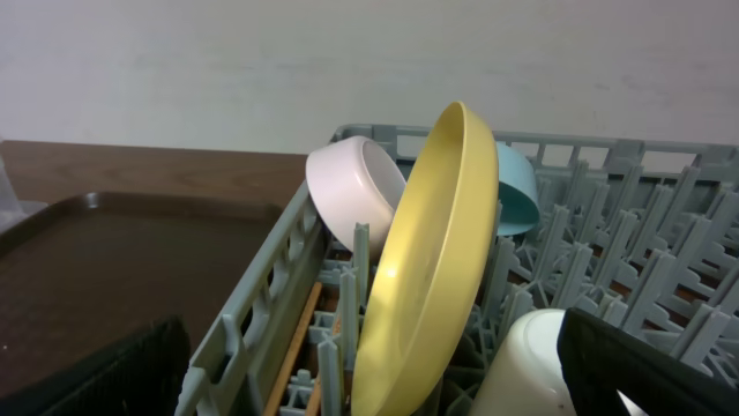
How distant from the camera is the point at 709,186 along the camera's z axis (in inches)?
17.00

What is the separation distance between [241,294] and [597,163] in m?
0.45

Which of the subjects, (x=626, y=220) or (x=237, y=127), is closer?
(x=626, y=220)

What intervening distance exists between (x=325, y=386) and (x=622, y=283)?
0.31 meters

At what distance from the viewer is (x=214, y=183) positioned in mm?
536

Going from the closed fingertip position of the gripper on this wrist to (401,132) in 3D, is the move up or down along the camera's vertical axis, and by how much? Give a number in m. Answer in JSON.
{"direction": "up", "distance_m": 0.125}

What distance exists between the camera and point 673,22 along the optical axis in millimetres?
489

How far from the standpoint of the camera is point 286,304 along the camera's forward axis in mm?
269

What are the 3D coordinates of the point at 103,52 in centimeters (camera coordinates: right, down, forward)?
(-40.8, -23.9, 57.7)

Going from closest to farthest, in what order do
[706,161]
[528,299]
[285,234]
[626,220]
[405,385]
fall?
[405,385] → [528,299] → [285,234] → [626,220] → [706,161]

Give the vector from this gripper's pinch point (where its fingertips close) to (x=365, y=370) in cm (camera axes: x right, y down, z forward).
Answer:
(0.0, 7.7, 16.0)

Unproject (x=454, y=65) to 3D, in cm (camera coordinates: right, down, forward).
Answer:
(12.7, -20.2, 53.7)

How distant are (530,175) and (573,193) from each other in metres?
0.15

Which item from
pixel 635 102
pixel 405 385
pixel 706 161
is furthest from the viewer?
pixel 635 102

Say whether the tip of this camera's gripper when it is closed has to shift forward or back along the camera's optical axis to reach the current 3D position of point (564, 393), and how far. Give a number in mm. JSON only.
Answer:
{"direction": "forward", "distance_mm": 54}

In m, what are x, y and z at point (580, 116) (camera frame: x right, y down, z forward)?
(0.320, -0.134, 0.556)

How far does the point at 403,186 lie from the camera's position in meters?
0.37

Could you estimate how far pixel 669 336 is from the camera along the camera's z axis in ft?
0.96

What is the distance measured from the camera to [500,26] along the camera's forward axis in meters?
0.51

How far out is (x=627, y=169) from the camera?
43.9cm

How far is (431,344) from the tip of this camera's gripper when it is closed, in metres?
0.05

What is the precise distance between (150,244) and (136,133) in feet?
1.06

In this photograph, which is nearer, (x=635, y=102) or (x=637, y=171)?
(x=637, y=171)

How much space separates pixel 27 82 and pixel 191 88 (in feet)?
0.94

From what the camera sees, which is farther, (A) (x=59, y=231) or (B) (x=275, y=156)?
(B) (x=275, y=156)

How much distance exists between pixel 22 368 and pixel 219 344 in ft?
0.66

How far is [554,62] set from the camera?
1.722ft
